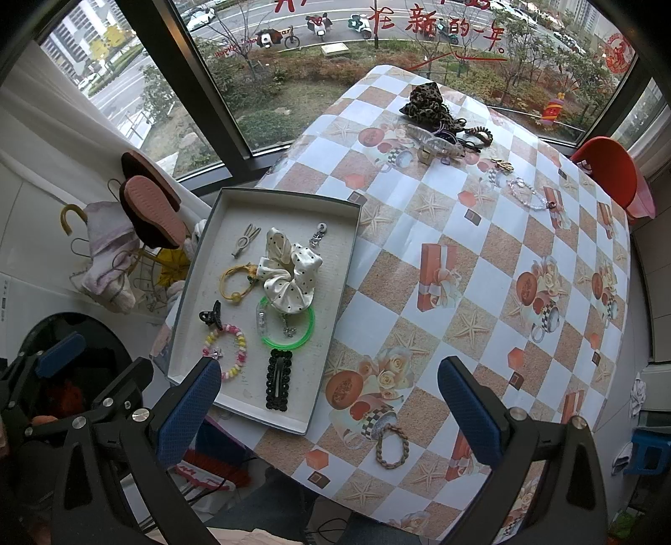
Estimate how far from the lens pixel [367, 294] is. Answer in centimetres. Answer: 32.6
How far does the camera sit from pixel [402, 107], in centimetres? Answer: 39.8
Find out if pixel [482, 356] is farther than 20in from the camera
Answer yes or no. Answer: no
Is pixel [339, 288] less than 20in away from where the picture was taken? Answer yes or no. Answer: yes
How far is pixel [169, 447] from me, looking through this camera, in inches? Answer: 2.5
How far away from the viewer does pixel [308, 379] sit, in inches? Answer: 12.0
